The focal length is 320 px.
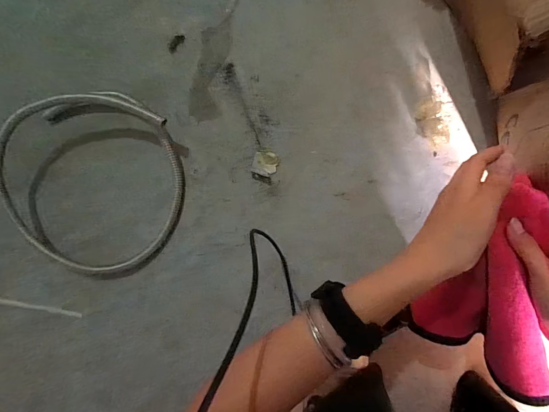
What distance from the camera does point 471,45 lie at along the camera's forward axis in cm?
42.0

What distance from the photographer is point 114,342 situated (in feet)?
1.927

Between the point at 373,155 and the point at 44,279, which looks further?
the point at 44,279

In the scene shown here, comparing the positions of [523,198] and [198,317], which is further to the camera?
[198,317]

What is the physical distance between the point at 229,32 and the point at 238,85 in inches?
3.58

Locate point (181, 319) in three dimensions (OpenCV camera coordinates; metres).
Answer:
(-0.145, 0.181, 0.542)

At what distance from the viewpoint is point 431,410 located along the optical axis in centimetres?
46.9

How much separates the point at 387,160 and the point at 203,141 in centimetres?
30.5

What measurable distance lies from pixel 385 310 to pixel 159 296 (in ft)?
1.356

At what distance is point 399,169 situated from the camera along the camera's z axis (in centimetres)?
46.4

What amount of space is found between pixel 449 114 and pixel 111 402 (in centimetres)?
71.9

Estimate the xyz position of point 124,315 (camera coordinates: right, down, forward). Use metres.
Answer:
(-0.250, 0.183, 0.581)

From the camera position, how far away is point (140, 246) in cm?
57.0

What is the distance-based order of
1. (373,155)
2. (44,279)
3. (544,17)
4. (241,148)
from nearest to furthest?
1. (544,17)
2. (373,155)
3. (241,148)
4. (44,279)

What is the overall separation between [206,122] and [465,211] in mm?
428

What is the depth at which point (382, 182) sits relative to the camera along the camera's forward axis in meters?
0.473

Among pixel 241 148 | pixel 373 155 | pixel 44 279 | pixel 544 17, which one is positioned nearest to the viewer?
pixel 544 17

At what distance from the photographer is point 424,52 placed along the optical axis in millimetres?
448

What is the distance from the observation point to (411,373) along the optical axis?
1.601 ft

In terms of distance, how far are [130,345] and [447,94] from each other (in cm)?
64.6

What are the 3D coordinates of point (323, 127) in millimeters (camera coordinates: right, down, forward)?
(80, -127, 496)

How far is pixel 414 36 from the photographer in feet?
1.488
